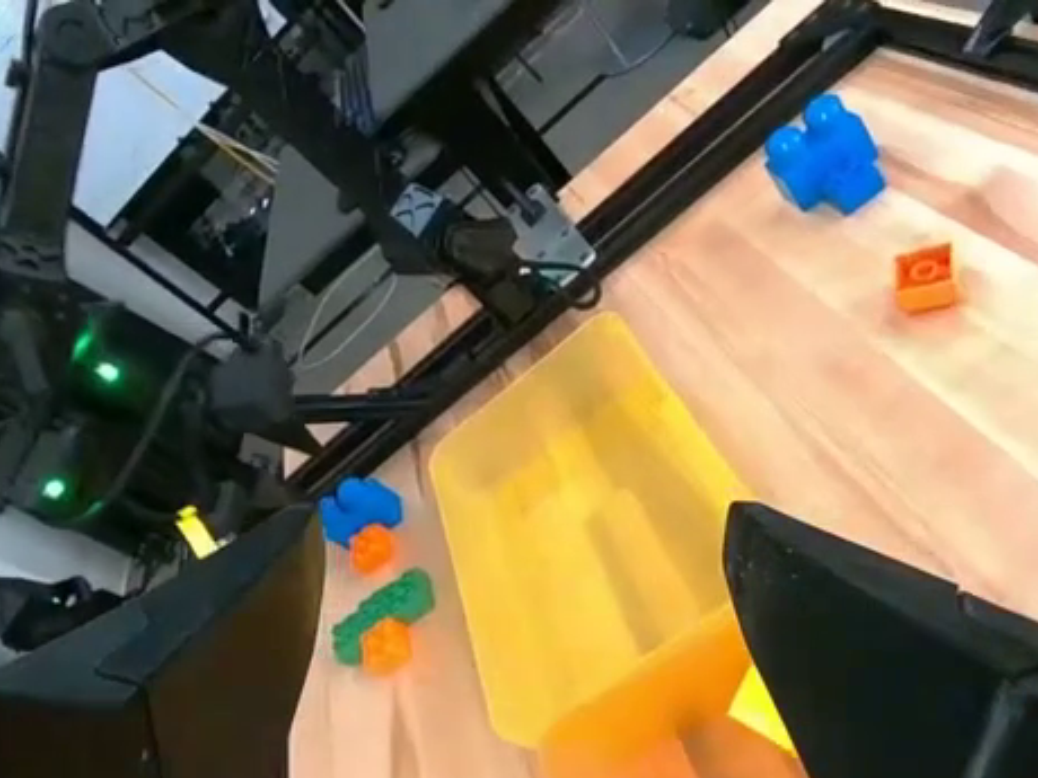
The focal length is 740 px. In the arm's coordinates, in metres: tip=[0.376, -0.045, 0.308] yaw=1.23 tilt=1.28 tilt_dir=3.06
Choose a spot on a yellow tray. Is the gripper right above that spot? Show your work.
Yellow tray: pixel (587, 485)
Spot straight below the gripper: below the image
Gap right in the image: about -0.150 m
Gap up in the image: about 0.296 m
Image right, in the arm's axes = (cos(yaw), sin(yaw)) = (cos(1.23), sin(1.23)) = (0.334, 0.942)
Image up, in the arm's axes = (-sin(yaw), cos(yaw)) = (-0.942, 0.334)
Move = gap right * image right + gap up * image up = -0.150 * (0.334, 0.942) + 0.296 * (-0.942, 0.334) = (-0.329, -0.042) m
Goal = tip + move = (0.376, -0.045) + (-0.329, -0.042) = (0.047, -0.087) m
Length of the move = sqrt((-0.329)^2 + (-0.042)^2) = 0.332 m
Lined up (within 0.02 m)? 0.332 >= 0.02, so no
